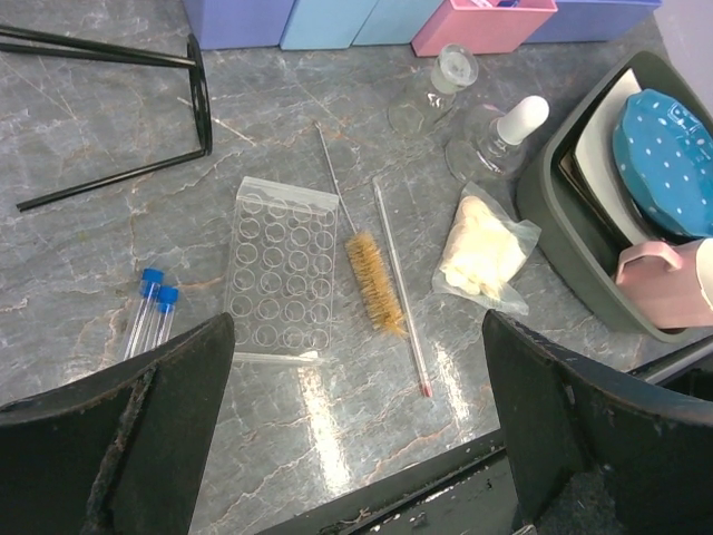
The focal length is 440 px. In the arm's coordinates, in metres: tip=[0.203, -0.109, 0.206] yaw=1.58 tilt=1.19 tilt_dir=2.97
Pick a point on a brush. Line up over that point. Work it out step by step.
Brush: at (380, 300)
Where the gripper would land: (254, 360)
Gap right in the picture ~ 0.098 m
Gap up in the picture ~ 0.050 m
Picture right, in the arm's axes = (cos(yaw), sin(yaw)) = (cos(1.58), sin(1.58)) = (-0.009, 1.000)
Picture up, in the arm's axes = (-sin(yaw), cos(yaw)) = (-1.000, -0.009)
Move = gap right * picture right + gap up * picture up = 0.098 * (-0.009, 1.000) + 0.050 * (-1.000, -0.009) = (-0.051, 0.098) m
New position = tip + move = (0.203, -0.109) + (-0.051, 0.098) = (0.152, -0.011) m
Length of the move = sqrt((-0.051)**2 + 0.098**2) = 0.110 m
Lined up to begin with (within 0.02 m)? 0.110 >= 0.02, so no
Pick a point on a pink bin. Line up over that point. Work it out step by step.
Pink bin: at (488, 30)
Where the gripper would land: (254, 360)
Gap right in the picture ~ 0.214 m
Gap up in the picture ~ 0.344 m
Picture right, in the arm's axes = (cos(yaw), sin(yaw)) = (cos(1.58), sin(1.58)) = (-0.009, 1.000)
Picture up, in the arm's axes = (-sin(yaw), cos(yaw)) = (-1.000, -0.009)
Move = gap right * picture right + gap up * picture up = 0.214 * (-0.009, 1.000) + 0.344 * (-1.000, -0.009) = (-0.346, 0.211) m
New position = tip + move = (0.203, -0.109) + (-0.346, 0.211) = (-0.143, 0.102) m
Length of the move = sqrt((-0.346)**2 + 0.211**2) = 0.405 m
Lined up to begin with (within 0.02 m)? 0.405 >= 0.02, so no
